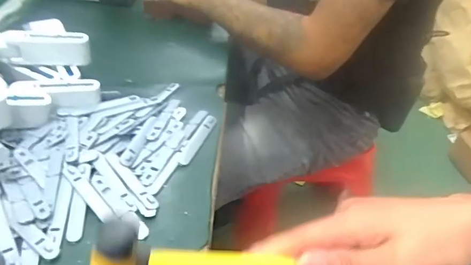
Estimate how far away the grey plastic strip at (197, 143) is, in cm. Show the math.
Opposite edges: (214, 116), (179, 164)
True span ≈ 7.3 cm
Span in pixels = √((214 − 179)² + (164 − 116)²) = 59 px
Focal length ≈ 400 px
Distance from the camera = focal length × true span ÷ span in pixels = 400 × 7.3 ÷ 59 = 49.5 cm
